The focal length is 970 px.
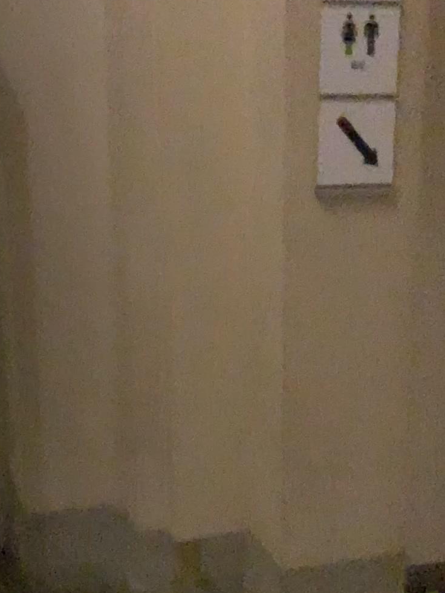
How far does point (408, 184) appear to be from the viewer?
294cm

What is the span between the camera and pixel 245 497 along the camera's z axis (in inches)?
113

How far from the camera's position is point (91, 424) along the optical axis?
311 cm

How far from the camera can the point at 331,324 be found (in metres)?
2.60

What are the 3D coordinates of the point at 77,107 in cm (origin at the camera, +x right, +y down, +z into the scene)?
(-43, -56, 294)

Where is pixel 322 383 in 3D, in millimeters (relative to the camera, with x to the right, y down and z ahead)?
(270, 235, 2612)

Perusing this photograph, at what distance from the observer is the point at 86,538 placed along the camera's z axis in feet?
10.3

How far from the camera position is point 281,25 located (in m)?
2.45

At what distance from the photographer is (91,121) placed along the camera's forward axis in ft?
9.73

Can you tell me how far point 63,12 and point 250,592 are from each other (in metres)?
1.77

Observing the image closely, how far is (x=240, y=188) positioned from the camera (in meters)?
2.74

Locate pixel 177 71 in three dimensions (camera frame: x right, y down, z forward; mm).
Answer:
(-121, -604, 2682)

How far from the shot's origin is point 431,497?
3217mm
